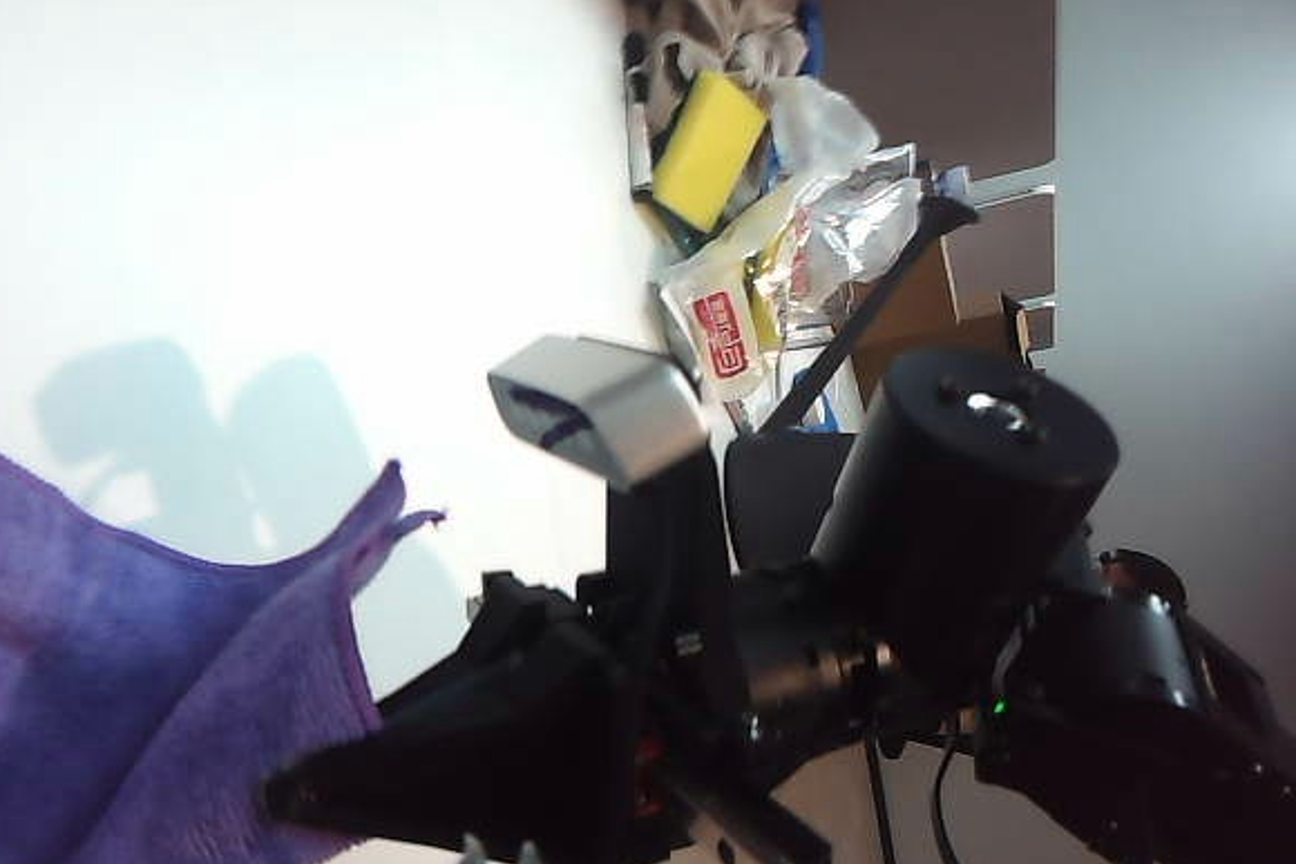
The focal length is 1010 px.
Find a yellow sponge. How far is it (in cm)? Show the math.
Pixel: (718, 132)
Endpoints: (674, 210), (737, 87)
Size in the image = sqrt((737 - 674)^2 + (210 - 87)^2) = 138 px
Real size ≈ 10.5 cm
Depth = focal length * real size / size in the image = 1010 * 10.5 / 138 = 76.8 cm
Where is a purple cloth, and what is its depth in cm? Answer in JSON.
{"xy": [86, 693], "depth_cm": 28.6}
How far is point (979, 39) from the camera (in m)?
1.126
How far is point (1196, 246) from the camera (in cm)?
334.8
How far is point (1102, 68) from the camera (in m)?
3.370
